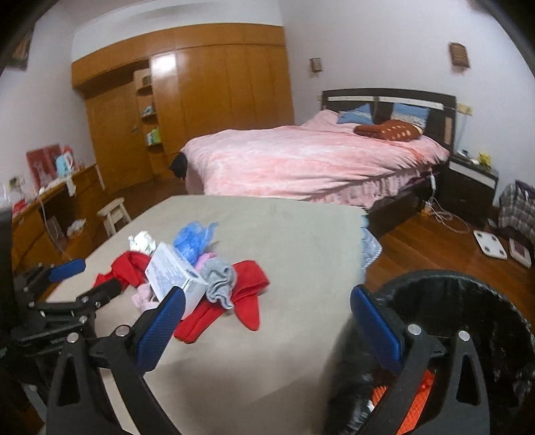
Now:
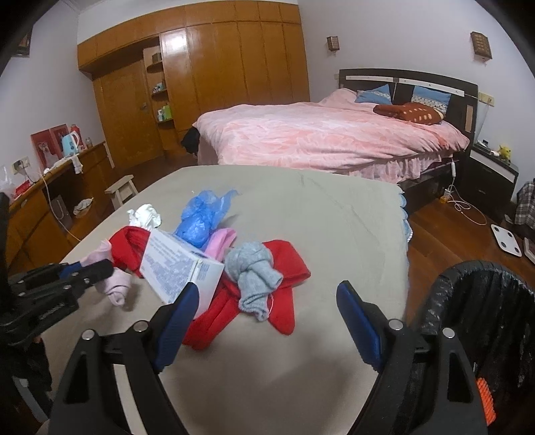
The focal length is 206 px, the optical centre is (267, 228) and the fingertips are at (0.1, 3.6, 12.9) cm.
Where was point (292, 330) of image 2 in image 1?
[258, 327]
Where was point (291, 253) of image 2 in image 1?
[256, 269]
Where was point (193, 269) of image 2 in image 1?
[185, 283]
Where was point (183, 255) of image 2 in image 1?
[179, 271]
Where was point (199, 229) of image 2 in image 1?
[189, 253]
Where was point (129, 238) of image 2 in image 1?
[131, 260]
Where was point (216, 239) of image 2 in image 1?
[202, 261]
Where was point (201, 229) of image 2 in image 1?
[191, 253]
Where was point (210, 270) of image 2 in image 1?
[198, 286]
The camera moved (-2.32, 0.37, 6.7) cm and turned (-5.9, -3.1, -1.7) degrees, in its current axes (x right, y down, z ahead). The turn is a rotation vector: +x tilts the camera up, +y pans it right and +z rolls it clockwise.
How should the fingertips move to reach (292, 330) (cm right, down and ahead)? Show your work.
Match in image 1: (258, 327)
Lens distortion: small
Without the rotation = (258, 327) rotated by (5.9, 3.1, 1.7) degrees = (267, 302)
Disparity in y = 302 - 330 = -28 px
Pixels from centre = 302 - 228 = 74 px
Depth = (focal length × move down - pixels from centre × move ahead) / disparity = (206 × 0.37 - 74 × 6.7) / (-28) = (76.22 - 495.8) / (-28) = -419.58 / (-28) = 15.0 cm
Right of the camera ≈ 2.0 cm
Down from the camera ≈ 8.2 cm
Offset = (right, down, depth) - fingertips = (2.0, 8.2, 15.0) - (0.1, 3.6, 12.9) = (1.9, 4.6, 2.1) cm
Would the fingertips close on that exact spot? no
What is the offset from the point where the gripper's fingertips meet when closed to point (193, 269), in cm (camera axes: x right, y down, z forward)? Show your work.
Match in image 1: (185, 283)
Lens distortion: too large to triangulate
Estimated depth ≈ 14.8 cm
Right of the camera ≈ -5.7 cm
Down from the camera ≈ 3.1 cm
Offset = (right, down, depth) - fingertips = (-5.7, 3.1, 14.8) - (0.1, 3.6, 12.9) = (-5.8, -0.5, 1.9) cm
Would the fingertips close on that exact spot? no
